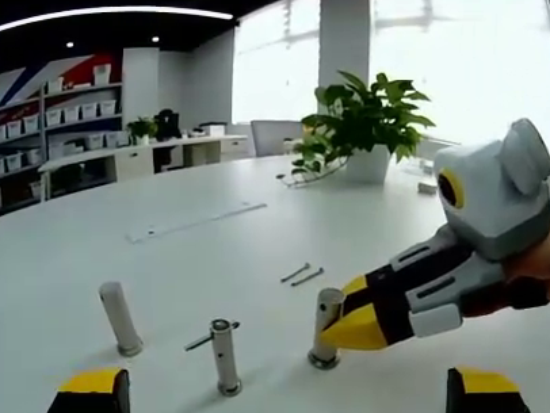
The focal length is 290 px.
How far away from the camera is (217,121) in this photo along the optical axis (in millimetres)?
4818

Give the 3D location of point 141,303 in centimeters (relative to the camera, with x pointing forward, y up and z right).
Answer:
(27.2, -10.0, -14.5)

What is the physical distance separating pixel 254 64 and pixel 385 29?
2.167 m

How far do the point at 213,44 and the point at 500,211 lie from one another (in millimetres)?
5589

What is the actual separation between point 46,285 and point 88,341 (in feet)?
0.530

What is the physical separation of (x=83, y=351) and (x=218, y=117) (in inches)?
194.72

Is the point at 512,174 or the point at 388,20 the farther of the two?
the point at 388,20

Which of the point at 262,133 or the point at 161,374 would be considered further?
the point at 262,133

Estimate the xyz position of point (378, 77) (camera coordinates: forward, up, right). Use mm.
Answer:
(814, 423, 324)

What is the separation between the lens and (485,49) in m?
1.625

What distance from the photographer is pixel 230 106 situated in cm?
446.5

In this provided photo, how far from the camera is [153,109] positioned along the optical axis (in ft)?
16.504

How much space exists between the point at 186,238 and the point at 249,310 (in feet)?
0.701

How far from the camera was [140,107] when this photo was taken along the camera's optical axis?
15.880 ft

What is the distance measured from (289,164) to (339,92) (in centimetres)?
43.3

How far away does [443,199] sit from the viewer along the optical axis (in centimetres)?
17.4

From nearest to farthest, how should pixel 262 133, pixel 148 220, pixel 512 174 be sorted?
pixel 512 174, pixel 148 220, pixel 262 133

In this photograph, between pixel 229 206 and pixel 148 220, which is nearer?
pixel 148 220

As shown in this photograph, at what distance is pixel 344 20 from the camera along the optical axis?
255.1 cm

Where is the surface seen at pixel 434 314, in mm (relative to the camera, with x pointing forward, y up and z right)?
(140, -61, 94)

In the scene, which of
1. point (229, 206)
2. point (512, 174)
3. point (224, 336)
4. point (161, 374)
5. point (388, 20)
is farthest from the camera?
point (388, 20)

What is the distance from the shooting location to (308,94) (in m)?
3.268

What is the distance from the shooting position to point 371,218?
546mm
